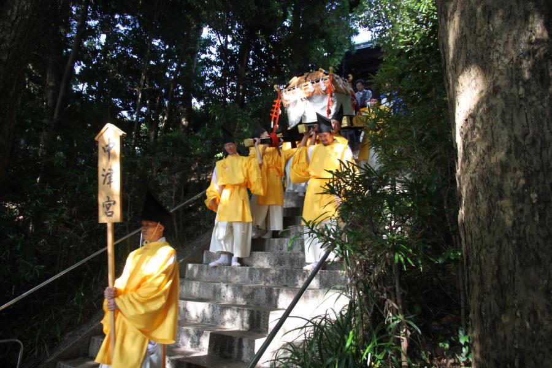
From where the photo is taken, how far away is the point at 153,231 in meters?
4.28

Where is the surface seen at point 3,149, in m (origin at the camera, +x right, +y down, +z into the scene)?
(-2.81, -0.36, 4.59)

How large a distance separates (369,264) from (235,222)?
11.4 feet

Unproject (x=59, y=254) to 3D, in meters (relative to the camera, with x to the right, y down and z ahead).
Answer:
(-3.26, 1.05, 6.68)

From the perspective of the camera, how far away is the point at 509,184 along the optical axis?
2039 millimetres

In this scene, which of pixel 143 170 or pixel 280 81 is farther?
pixel 280 81

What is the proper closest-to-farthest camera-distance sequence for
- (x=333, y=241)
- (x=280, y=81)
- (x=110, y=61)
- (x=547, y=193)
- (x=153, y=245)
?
(x=547, y=193) < (x=333, y=241) < (x=153, y=245) < (x=110, y=61) < (x=280, y=81)

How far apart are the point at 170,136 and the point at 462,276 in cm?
613

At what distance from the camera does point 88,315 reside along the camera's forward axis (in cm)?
637

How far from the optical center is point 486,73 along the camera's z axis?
85.6 inches

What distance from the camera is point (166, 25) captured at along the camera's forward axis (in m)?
9.91

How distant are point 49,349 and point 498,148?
598 centimetres

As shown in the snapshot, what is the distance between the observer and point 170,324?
12.9ft

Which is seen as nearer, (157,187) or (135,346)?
(135,346)

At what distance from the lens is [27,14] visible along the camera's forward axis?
4.66 metres

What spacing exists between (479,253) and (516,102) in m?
0.74

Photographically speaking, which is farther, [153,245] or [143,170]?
[143,170]

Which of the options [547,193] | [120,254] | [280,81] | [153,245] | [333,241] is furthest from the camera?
[280,81]

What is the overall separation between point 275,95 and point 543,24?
9487 mm

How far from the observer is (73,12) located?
898 cm

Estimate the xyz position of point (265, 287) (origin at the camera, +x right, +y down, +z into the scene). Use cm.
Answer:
(-13, 129, 556)

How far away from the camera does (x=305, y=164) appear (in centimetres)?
657

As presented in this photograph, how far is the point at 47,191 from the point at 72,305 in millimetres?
1682
